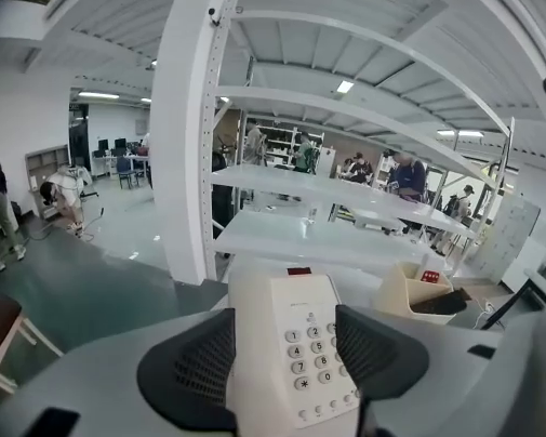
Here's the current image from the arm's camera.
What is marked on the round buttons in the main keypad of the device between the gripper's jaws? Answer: The buttons are marked with digits and symbols such as an asterisk.
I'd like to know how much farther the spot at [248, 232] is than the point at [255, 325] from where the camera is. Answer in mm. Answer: by 1001 mm
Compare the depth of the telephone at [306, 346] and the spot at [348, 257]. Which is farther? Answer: My answer is the spot at [348, 257].
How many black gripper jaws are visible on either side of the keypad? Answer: Two jaws.
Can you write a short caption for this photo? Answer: A robot gripper reaches toward a white keypad phone in front of empty white shelves, with people working in the large room behind.
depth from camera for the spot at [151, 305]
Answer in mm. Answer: The spot at [151, 305] sits about 829 mm away.
